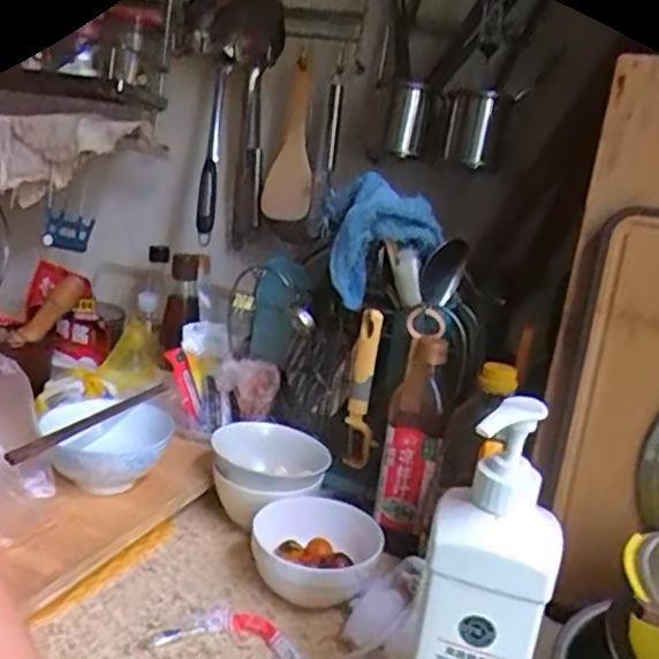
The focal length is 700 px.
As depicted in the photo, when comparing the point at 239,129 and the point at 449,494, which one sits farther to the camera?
the point at 239,129

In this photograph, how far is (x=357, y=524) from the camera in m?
0.720

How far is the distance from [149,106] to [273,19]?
10.69 inches

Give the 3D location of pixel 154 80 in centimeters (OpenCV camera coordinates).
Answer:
(-26.0, -37.2, 104.6)

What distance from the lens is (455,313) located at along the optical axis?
787mm

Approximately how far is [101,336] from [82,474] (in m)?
0.291

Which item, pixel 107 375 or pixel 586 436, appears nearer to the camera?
pixel 586 436

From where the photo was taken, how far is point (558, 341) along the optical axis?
65.0 cm

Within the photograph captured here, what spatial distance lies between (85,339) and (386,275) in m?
0.438

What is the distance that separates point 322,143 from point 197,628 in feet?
2.011

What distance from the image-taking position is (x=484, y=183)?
896 millimetres

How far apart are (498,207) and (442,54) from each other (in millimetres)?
198

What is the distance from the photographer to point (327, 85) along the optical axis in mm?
926

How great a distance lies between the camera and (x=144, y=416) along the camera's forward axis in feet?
2.588

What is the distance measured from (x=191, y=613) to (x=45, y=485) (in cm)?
19.2

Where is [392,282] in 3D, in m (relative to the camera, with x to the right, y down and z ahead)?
(0.068, -0.051, 0.763)

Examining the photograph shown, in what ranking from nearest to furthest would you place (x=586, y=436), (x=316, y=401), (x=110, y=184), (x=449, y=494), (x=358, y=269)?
(x=449, y=494), (x=586, y=436), (x=358, y=269), (x=316, y=401), (x=110, y=184)

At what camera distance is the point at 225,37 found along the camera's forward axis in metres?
0.916

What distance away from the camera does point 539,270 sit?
0.833 metres

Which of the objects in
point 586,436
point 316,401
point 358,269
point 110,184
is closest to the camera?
point 586,436

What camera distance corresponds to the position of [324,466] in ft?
2.568

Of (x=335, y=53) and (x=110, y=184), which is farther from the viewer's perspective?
(x=110, y=184)

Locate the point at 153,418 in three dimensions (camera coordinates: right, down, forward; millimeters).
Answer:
(-197, 100, 785)
